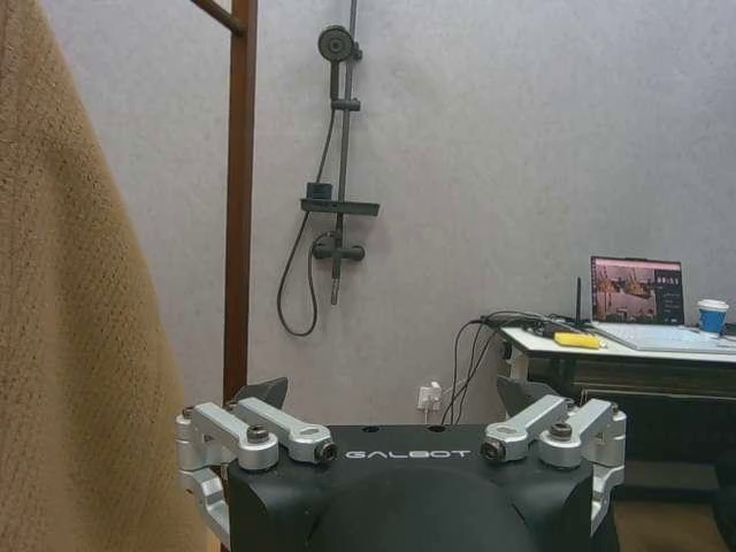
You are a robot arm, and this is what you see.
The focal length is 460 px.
**Which would the camera see as farther away: the tan coat at 68,345 or point 551,45?
a. point 551,45
b. the tan coat at 68,345**
a

**Check whether the distance from the camera to point 262,142 is below 4 metres.
a. No
b. Yes**
b

**what is distance between the tan coat at 68,345 and point 193,97
a. 2.42 metres
b. 0.73 metres
c. 1.09 metres
d. 1.62 metres**
d

**is point 193,97 more distant from the lens than point 227,329
a. Yes
b. No**
a

**For this image, determine the depth of point 447,391.
a. 1.79 metres
b. 0.99 metres**
a

